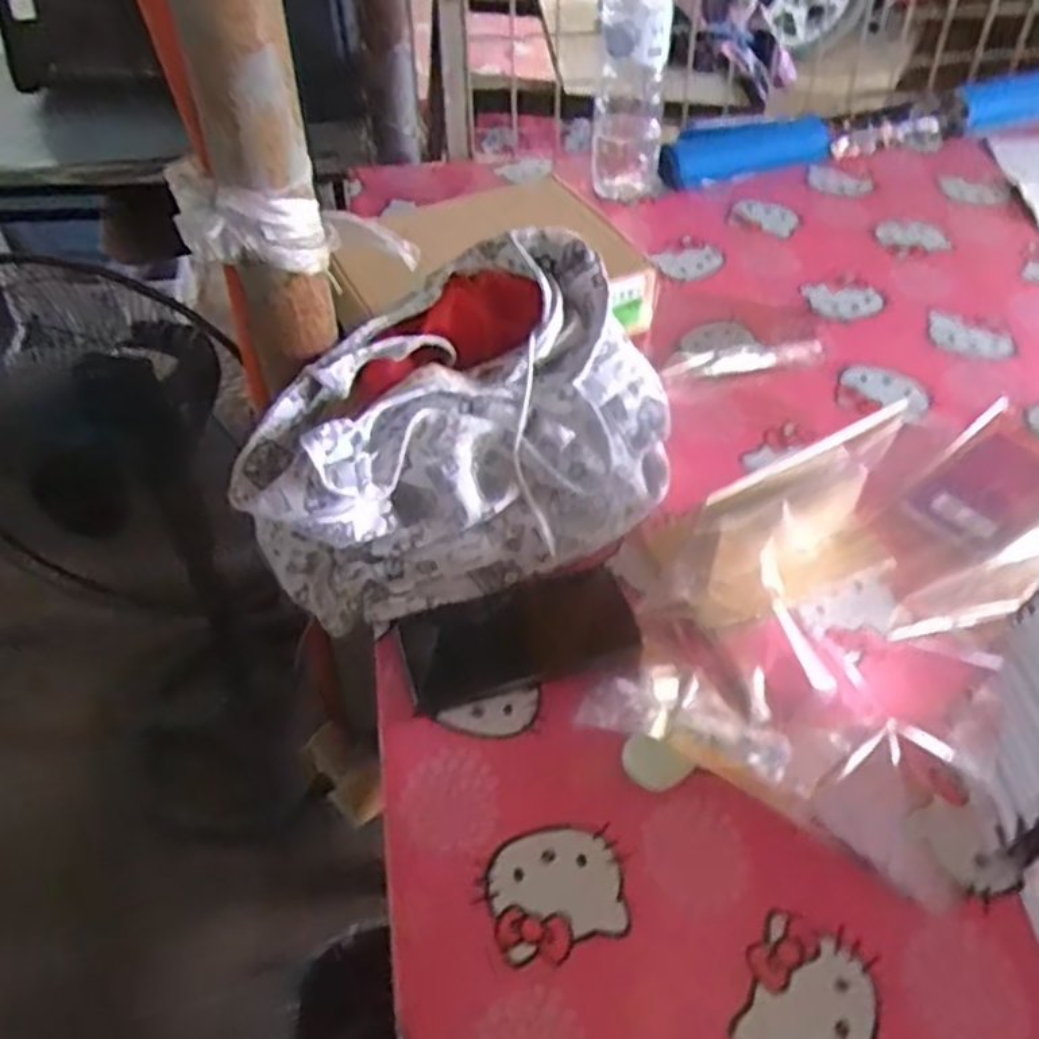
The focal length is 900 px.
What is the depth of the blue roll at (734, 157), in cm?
109.0
